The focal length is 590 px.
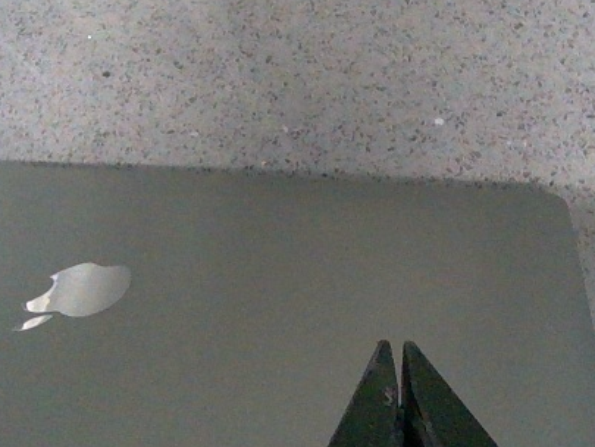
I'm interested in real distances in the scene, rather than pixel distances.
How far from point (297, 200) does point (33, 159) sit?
0.157 meters

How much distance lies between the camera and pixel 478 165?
0.255m

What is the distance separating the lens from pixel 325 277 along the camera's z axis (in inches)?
9.78

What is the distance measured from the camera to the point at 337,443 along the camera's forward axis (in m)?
0.073

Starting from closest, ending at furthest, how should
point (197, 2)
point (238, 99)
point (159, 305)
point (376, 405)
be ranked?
point (376, 405), point (159, 305), point (238, 99), point (197, 2)

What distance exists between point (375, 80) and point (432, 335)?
12.9 centimetres

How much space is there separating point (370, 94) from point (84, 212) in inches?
6.02

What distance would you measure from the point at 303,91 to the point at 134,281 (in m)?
0.123

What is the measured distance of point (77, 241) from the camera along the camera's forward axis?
29.1cm

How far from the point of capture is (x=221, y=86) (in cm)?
30.8

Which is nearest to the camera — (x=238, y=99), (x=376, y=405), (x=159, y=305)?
(x=376, y=405)

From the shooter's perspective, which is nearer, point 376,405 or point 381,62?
point 376,405

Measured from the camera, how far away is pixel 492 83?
0.267m

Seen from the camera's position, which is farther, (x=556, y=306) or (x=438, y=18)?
(x=438, y=18)

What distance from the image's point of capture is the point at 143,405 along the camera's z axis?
244 millimetres

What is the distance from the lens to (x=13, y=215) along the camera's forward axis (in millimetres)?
307

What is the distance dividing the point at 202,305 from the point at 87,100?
146 millimetres

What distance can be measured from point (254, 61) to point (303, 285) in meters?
0.128

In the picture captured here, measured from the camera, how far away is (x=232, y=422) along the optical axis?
230 millimetres

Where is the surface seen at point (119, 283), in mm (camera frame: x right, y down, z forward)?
(-82, 28, 275)

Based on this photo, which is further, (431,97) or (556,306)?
(431,97)

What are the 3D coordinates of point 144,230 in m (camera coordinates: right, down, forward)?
(-0.072, 0.003, 0.283)

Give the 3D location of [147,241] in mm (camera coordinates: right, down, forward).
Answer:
(-70, 9, 280)
